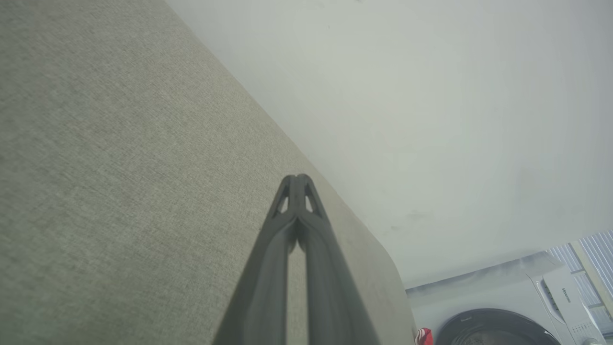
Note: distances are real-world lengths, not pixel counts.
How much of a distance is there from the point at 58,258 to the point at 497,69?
31.23 inches

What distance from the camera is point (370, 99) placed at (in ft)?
2.010

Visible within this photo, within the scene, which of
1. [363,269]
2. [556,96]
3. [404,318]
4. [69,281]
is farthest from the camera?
[556,96]

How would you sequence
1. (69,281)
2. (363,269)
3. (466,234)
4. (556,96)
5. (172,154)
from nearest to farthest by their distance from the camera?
1. (69,281)
2. (172,154)
3. (363,269)
4. (556,96)
5. (466,234)

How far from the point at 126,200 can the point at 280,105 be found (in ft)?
1.681

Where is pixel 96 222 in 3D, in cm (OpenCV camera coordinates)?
(-12.8, 3.5, 13.8)

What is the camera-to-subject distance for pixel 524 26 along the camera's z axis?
497mm

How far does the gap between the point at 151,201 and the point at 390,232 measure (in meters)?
0.905

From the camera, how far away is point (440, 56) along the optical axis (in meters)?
0.544

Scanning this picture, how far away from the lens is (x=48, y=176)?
128mm

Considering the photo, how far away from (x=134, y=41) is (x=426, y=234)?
1032 millimetres

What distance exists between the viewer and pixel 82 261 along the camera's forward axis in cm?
12.5

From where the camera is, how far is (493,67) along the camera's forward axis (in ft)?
1.812

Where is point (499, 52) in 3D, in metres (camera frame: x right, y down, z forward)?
(0.456, -0.263, 0.532)

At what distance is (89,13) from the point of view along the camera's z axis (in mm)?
201

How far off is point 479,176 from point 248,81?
76.2 centimetres

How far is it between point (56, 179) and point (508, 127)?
886 mm

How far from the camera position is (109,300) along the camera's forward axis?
0.127 metres

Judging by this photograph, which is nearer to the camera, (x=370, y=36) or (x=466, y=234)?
(x=370, y=36)

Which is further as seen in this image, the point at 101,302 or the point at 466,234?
the point at 466,234

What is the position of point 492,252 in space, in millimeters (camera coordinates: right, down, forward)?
(794, 375, 973)

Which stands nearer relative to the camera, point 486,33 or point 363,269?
point 363,269

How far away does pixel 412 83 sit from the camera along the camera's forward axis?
0.585m
